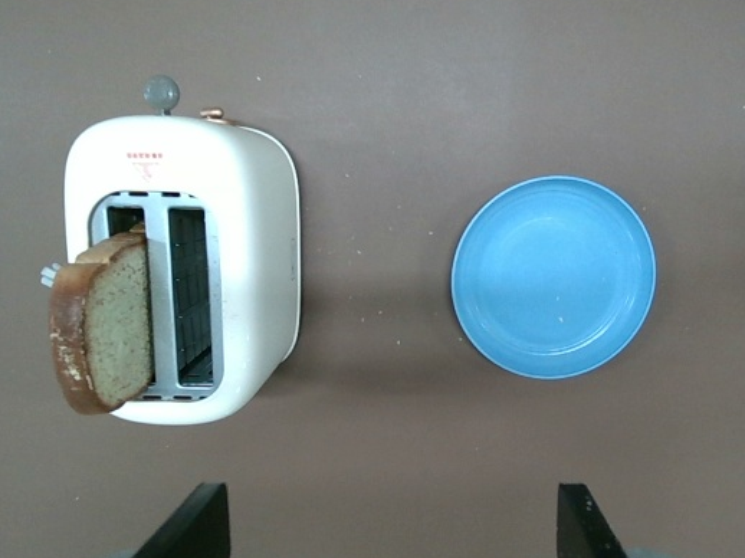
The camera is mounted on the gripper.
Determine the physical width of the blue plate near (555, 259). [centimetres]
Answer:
around 19.8 centimetres
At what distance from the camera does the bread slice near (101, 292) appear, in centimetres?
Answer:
around 33.3 centimetres
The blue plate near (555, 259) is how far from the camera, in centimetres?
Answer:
around 55.0 centimetres
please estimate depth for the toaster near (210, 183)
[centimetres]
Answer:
around 37.7 centimetres
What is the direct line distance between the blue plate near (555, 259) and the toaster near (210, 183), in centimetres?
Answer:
around 32.6 centimetres
